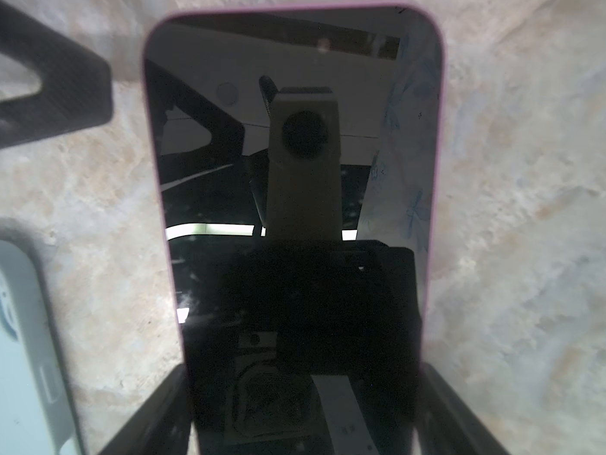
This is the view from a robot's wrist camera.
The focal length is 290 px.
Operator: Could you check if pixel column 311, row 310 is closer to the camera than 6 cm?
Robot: no
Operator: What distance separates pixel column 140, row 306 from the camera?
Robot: 11.6 cm
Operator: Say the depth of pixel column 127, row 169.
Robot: 10.2 cm
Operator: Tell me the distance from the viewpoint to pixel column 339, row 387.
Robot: 8.7 cm
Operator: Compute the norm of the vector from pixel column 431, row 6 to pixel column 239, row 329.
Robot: 9.6 cm
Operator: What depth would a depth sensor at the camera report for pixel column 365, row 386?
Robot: 8.7 cm
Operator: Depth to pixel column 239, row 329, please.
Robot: 8.3 cm
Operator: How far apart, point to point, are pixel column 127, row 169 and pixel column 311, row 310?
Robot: 7.9 cm
